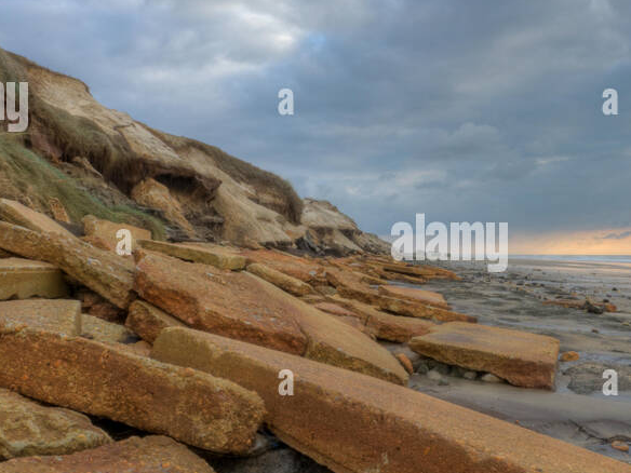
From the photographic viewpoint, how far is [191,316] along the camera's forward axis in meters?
3.43

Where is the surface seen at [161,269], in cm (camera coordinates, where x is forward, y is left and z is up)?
(380, 83, -21)

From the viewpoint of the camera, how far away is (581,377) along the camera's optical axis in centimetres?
461

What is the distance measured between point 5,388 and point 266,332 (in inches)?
49.4

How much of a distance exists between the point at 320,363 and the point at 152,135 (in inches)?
657

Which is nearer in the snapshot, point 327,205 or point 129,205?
point 129,205

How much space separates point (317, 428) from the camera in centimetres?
231

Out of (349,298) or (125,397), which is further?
(349,298)

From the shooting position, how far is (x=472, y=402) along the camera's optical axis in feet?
12.5

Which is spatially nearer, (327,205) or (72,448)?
(72,448)

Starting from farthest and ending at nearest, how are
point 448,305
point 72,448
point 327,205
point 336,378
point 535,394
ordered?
point 327,205 → point 448,305 → point 535,394 → point 336,378 → point 72,448

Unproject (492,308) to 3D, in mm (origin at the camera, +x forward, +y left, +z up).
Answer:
(9367, -2789, -1132)

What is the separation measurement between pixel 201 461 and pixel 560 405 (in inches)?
98.9

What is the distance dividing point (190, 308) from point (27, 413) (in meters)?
1.17

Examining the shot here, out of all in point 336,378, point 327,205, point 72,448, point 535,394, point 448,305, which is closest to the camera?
point 72,448

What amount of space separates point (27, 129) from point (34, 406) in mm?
10375

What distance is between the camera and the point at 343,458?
2.18 metres

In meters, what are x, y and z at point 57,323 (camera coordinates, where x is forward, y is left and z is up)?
(3.28, 1.18, -0.44)

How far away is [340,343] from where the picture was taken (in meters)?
3.75

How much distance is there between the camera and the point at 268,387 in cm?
253

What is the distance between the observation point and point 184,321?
3465mm

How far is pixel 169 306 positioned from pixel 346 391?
1468 millimetres

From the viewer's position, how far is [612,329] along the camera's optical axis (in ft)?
23.9
